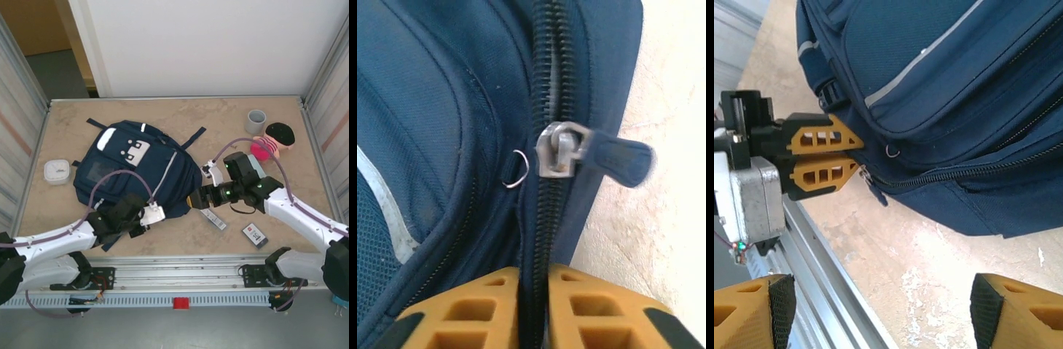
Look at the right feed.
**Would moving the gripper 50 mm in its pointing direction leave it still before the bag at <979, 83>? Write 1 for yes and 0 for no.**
1

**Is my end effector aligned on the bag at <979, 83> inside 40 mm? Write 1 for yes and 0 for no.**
0

